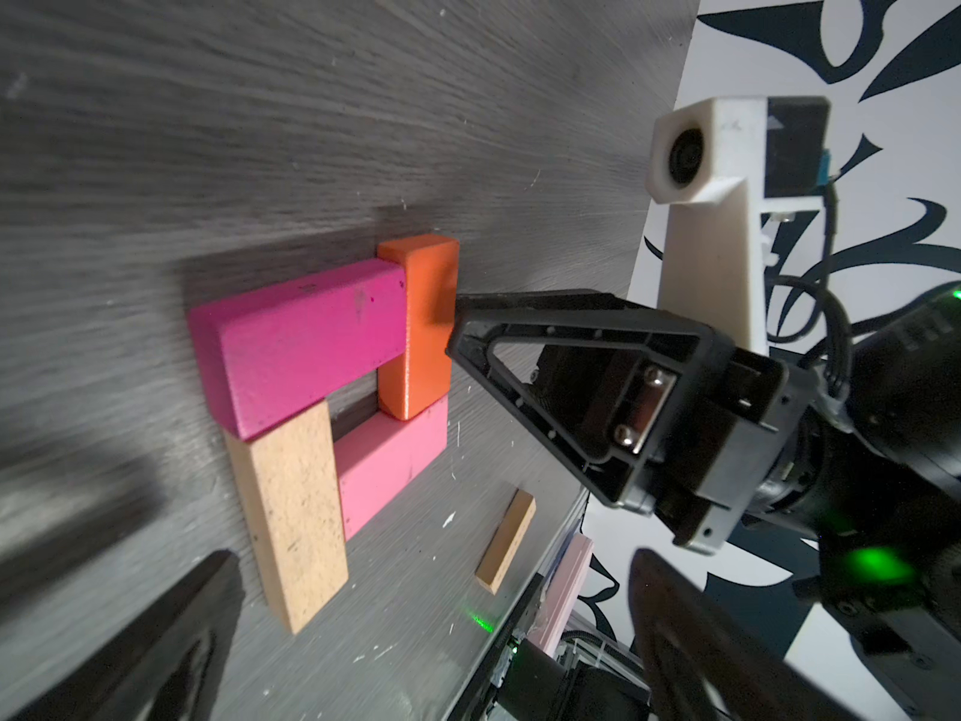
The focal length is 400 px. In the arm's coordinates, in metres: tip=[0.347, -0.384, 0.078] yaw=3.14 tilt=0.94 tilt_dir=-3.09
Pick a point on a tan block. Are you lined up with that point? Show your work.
Tan block: at (296, 513)
Where the gripper would land if lowered straight down: (304, 490)
Error right in the picture ≈ -0.003 m
Error up in the picture ≈ -0.006 m
Picture right, in the arm's axes = (cos(yaw), sin(yaw)) = (cos(3.14), sin(3.14)) = (-1.000, 0.002)
Picture up, in the arm's axes = (-sin(yaw), cos(yaw)) = (-0.002, -1.000)
Move = error right × picture right + error up × picture up = -0.003 × (-1.000, 0.002) + (-0.006) × (-0.002, -1.000) = (0.003, 0.006) m
Goal = tip + move = (0.347, -0.384) + (0.003, 0.006) = (0.350, -0.378) m
Distance to move = √(0.003² + 0.006²) = 0.007 m
Lined up (within 0.02 m)? 0.007 < 0.02, so yes
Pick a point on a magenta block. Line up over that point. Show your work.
Magenta block: at (304, 345)
Where the gripper would land if lowered straight down: (304, 490)
Error right in the picture ≈ 0.005 m
Error up in the picture ≈ 0.043 m
Picture right, in the arm's axes = (cos(yaw), sin(yaw)) = (cos(3.14), sin(3.14)) = (-1.000, 0.002)
Picture up, in the arm's axes = (-sin(yaw), cos(yaw)) = (-0.002, -1.000)
Move = error right × picture right + error up × picture up = 0.005 × (-1.000, 0.002) + 0.043 × (-0.002, -1.000) = (-0.005, -0.043) m
Goal = tip + move = (0.347, -0.384) + (-0.005, -0.043) = (0.342, -0.427) m
Distance to move = √((-0.005)² + (-0.043)²) = 0.043 m
Lined up already (within 0.02 m)? 0.043 ≥ 0.02, so no
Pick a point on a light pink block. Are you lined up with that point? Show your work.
Light pink block: at (385, 475)
Where the gripper would land if lowered straight down: (304, 490)
Error right in the picture ≈ 0.034 m
Error up in the picture ≈ -0.019 m (measured in the arm's xy plane; from this camera angle, the point appears above the landing spot)
Picture right, in the arm's axes = (cos(yaw), sin(yaw)) = (cos(3.14), sin(3.14)) = (-1.000, 0.002)
Picture up, in the arm's axes = (-sin(yaw), cos(yaw)) = (-0.002, -1.000)
Move = error right × picture right + error up × picture up = 0.034 × (-1.000, 0.002) + (-0.019) × (-0.002, -1.000) = (-0.034, 0.019) m
Goal = tip + move = (0.347, -0.384) + (-0.034, 0.019) = (0.313, -0.365) m
Distance to move = √((-0.034)² + 0.019²) = 0.039 m
Lined up (within 0.02 m)? 0.039 ≥ 0.02, so no
